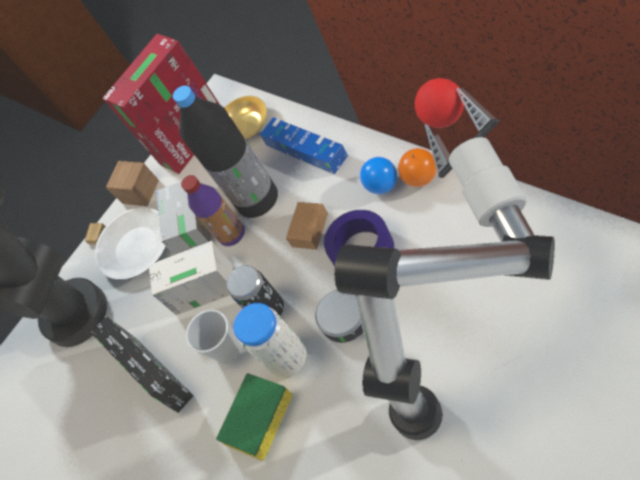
Input: In this picture, how far from the camera is the bottle located at (225, 154)?
(1) 4.1 ft
(2) 7.1 ft
Output: (1)
Input: In this picture, how far from the camera is the ball located at (378, 175)?
(1) 4.2 ft
(2) 11.0 ft
(3) 6.8 ft
Output: (1)
Input: In this picture, how far from the camera is the box located at (304, 145)?
(1) 8.9 ft
(2) 2.4 ft
(3) 4.6 ft
Output: (3)
Input: In this picture, how far from the camera is the jar located at (253, 289)?
(1) 1.9 ft
(2) 3.9 ft
(3) 7.8 ft
(4) 1.0 ft
Output: (2)
